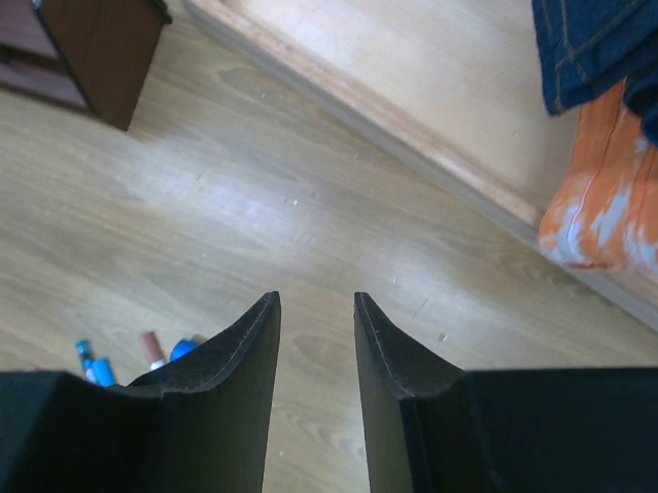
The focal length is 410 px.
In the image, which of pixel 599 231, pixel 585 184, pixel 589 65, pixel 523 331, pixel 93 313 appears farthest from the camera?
pixel 93 313

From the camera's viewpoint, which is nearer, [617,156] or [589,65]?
[589,65]

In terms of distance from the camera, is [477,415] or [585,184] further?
[585,184]

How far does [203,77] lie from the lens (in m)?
0.412

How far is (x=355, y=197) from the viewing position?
38.9cm

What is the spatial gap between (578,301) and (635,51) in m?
0.261

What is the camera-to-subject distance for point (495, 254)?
1.228 ft

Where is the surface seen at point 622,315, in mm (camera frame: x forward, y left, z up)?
(360, -266, -63)

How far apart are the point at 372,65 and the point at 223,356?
37.2cm

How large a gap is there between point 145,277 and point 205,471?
0.368 m

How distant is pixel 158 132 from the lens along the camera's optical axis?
411mm

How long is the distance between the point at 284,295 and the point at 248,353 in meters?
0.294

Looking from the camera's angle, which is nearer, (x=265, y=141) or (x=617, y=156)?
(x=617, y=156)

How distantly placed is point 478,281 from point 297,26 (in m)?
0.307

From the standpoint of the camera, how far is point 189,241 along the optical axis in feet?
1.307

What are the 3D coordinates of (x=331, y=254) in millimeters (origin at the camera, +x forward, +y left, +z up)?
(386, -2, -8)

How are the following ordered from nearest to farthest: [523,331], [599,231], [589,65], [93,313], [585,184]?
[589,65] < [599,231] < [585,184] < [523,331] < [93,313]

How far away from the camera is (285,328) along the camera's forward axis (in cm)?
38.4

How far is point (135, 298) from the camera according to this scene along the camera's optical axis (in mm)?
398

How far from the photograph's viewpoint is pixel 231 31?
36.7 centimetres

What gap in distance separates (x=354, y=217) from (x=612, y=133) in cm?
21.1

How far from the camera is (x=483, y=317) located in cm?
37.0

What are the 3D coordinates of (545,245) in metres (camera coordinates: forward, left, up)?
(0.300, -0.162, 0.001)
